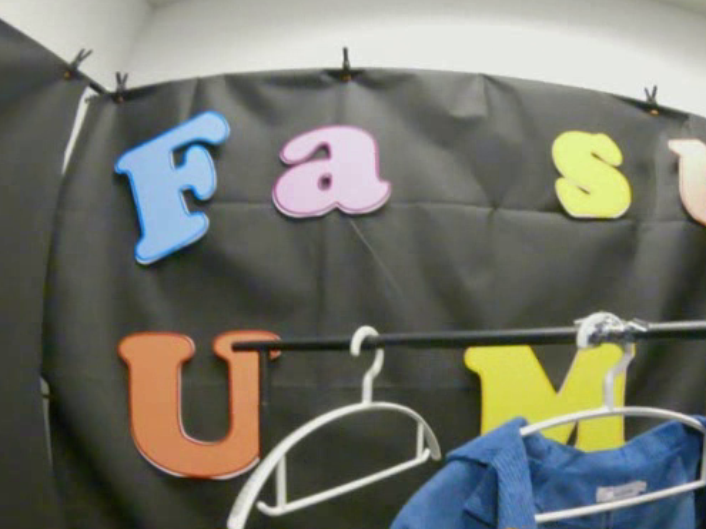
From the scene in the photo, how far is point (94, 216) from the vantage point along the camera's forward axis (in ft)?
2.70

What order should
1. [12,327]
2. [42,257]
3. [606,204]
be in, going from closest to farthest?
1. [12,327]
2. [42,257]
3. [606,204]

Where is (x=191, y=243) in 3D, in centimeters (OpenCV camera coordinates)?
(-29.7, -5.3, 80.9)

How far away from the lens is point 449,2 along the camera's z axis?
1.64 metres

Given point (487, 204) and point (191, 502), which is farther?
point (487, 204)

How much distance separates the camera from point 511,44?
1.54m

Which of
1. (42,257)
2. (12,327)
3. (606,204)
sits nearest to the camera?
(12,327)

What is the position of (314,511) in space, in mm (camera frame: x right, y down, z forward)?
(-71, 458, 649)

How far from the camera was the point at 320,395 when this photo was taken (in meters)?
0.72

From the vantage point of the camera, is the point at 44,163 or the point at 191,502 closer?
the point at 191,502

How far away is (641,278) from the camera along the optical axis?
780mm

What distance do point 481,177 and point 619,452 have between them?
668 millimetres

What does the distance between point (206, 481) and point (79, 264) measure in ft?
1.71

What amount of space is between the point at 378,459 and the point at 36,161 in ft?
3.05

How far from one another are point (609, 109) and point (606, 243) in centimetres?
45.2

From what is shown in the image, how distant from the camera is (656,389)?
70.0 cm

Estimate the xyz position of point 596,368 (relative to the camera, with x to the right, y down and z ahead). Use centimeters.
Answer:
(44.4, 20.1, 72.3)

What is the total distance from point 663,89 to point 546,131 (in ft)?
3.47

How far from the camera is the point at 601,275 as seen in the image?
0.80 m

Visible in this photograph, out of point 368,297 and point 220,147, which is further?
point 220,147

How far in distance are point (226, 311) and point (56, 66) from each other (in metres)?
0.81

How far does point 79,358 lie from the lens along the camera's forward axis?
71.1 cm

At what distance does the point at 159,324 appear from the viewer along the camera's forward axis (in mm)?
759
